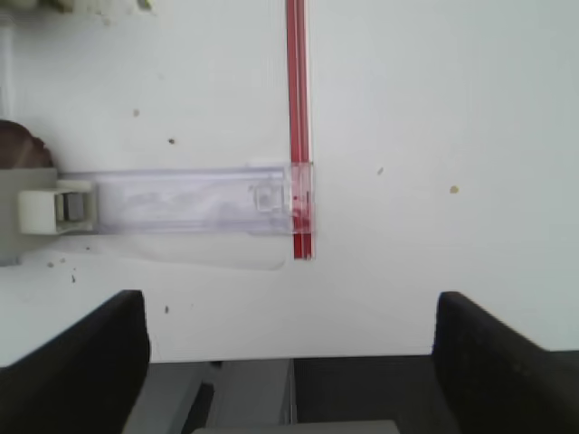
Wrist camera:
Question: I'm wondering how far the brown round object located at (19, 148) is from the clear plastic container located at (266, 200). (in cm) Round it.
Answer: 12 cm.

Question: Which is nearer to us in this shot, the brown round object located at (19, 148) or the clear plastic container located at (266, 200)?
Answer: The brown round object.

